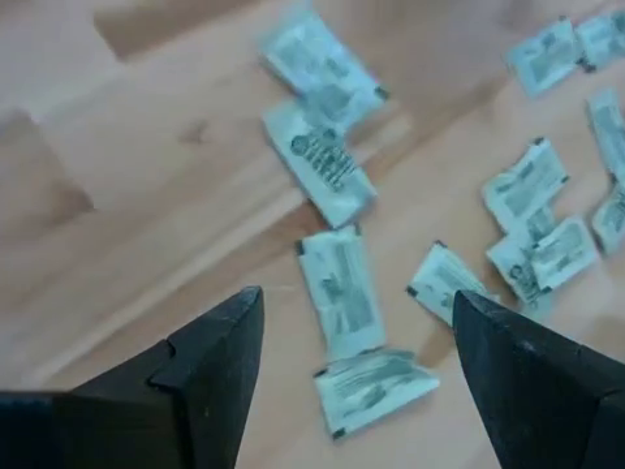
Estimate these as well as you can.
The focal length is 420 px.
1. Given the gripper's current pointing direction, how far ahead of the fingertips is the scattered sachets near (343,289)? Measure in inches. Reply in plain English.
Along the gripper's pointing direction, the scattered sachets near (343,289) lies ahead of the fingertips by 3.6 in.
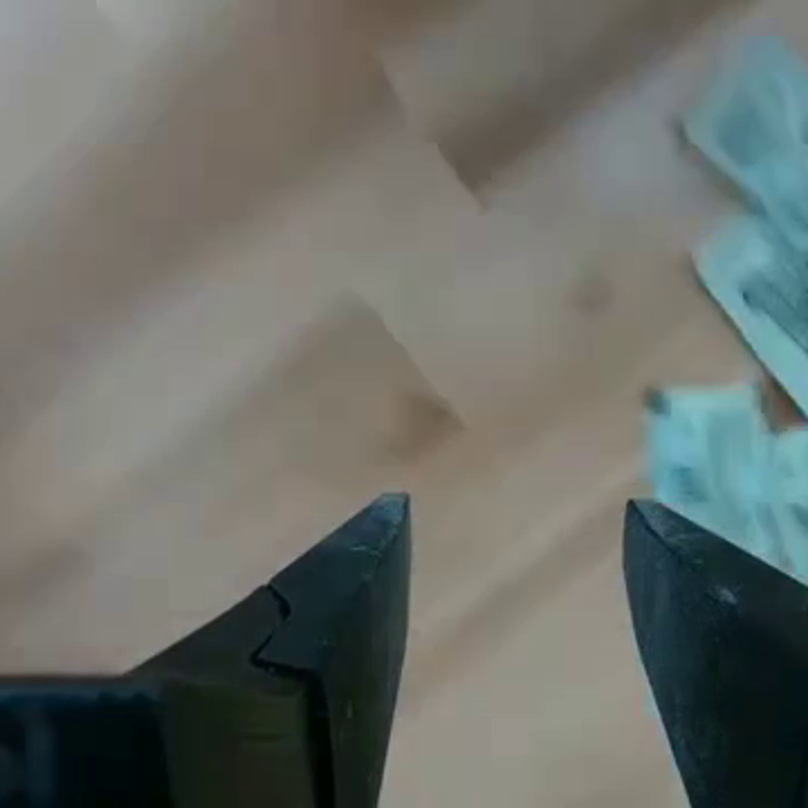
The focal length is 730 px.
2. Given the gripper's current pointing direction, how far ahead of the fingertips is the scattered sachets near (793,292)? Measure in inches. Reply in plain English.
Along the gripper's pointing direction, the scattered sachets near (793,292) lies ahead of the fingertips by 4.3 in.
